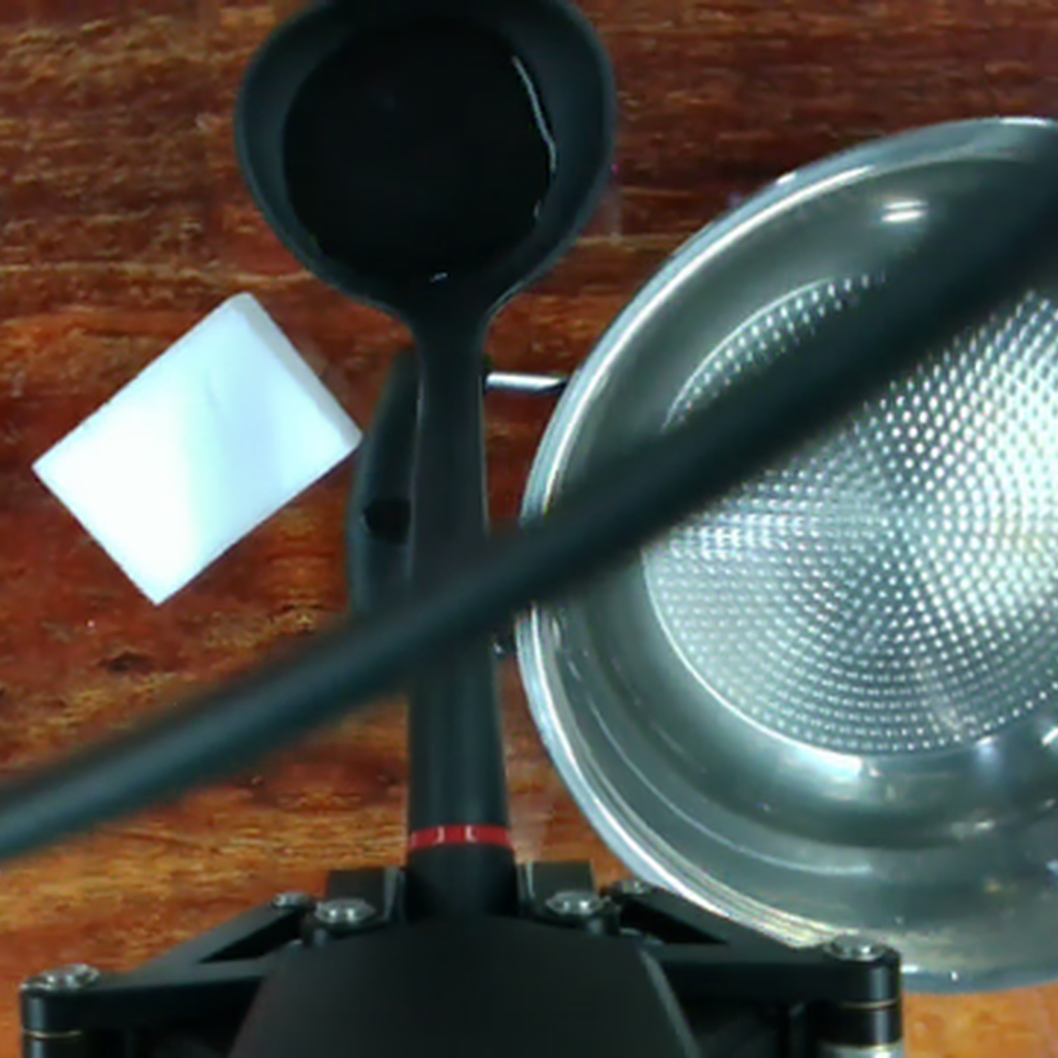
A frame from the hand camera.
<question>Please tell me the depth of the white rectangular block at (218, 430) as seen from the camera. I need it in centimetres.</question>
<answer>48.7 centimetres</answer>
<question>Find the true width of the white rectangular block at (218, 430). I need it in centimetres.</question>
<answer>6.8 centimetres</answer>
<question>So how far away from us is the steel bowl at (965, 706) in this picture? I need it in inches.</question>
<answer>20.4 inches</answer>
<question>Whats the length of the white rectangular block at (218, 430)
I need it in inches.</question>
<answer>4.1 inches</answer>
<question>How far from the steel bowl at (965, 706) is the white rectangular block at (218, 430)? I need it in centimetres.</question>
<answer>30.5 centimetres</answer>
